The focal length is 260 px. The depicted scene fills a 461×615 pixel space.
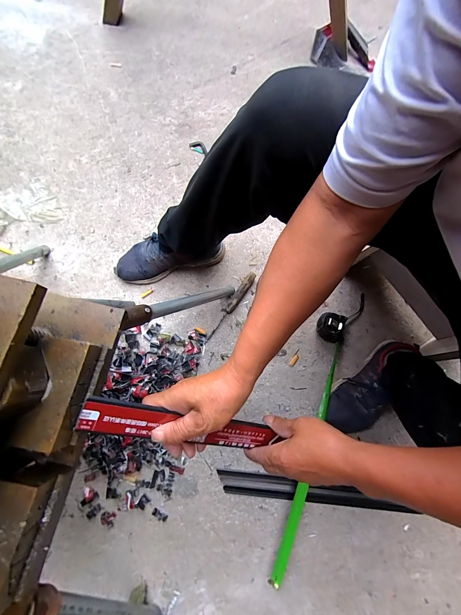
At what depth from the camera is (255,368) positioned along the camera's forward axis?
1.023 ft

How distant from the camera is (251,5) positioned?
0.961m

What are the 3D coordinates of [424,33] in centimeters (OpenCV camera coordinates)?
(11.8, -16.7, 15.6)

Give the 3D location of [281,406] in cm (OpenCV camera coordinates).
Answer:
(12.8, 24.6, 63.4)

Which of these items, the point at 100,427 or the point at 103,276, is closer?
the point at 100,427

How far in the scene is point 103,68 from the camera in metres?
0.867

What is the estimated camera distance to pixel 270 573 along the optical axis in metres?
0.531

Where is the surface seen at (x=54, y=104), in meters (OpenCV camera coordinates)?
(-0.572, -0.661, 0.831)

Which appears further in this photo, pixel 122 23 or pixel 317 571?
pixel 122 23

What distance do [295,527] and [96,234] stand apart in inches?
34.27

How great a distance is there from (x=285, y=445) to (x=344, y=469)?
0.077 meters

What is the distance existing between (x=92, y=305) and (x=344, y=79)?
0.381m

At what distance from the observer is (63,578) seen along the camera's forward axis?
526mm

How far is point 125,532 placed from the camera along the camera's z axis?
1.805 ft

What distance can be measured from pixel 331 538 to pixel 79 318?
2.267 feet

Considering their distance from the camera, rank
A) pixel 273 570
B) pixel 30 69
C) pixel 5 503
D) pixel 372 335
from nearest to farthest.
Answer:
1. pixel 5 503
2. pixel 273 570
3. pixel 372 335
4. pixel 30 69

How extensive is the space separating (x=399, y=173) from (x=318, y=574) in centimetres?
75.7

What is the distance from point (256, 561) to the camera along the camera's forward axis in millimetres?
547

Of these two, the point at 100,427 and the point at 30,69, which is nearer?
the point at 100,427

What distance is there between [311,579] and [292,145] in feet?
2.624

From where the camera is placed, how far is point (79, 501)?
0.557m

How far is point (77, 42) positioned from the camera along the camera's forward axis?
896mm

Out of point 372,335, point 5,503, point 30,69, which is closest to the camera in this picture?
point 5,503
